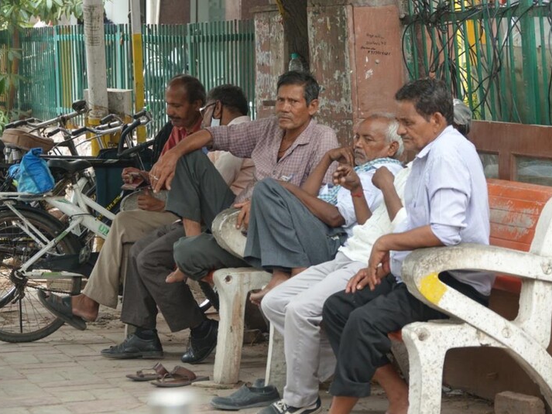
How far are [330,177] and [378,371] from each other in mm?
1510

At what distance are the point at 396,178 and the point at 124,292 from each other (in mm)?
3062

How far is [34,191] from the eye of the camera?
41.8 ft

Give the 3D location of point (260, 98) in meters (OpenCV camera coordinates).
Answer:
(-0.11, -0.75, 13.95)

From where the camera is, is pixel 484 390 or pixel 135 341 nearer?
pixel 484 390

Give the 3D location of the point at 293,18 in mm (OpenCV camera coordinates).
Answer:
(110, -1217, 13063)

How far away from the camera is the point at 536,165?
9.01 m

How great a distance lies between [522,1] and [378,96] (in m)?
1.75

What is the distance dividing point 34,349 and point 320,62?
2.55m

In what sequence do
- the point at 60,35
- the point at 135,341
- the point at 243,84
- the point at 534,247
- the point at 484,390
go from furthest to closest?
1. the point at 60,35
2. the point at 243,84
3. the point at 135,341
4. the point at 484,390
5. the point at 534,247

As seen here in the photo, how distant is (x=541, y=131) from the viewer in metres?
8.79

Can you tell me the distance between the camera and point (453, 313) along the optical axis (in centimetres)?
758

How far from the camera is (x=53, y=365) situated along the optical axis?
11576mm

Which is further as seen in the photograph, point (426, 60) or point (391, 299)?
point (426, 60)

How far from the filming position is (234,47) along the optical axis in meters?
20.7

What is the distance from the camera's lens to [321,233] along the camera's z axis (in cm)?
956

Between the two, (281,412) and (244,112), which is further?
(244,112)

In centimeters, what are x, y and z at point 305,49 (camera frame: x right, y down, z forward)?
(19, -103, 1324)

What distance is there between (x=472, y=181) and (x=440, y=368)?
2.42 ft

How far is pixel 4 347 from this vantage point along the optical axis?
12.5 m

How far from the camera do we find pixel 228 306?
10.3 meters

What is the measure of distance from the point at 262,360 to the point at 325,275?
2.57 m

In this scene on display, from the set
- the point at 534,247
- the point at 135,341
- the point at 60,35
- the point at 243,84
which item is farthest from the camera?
the point at 60,35
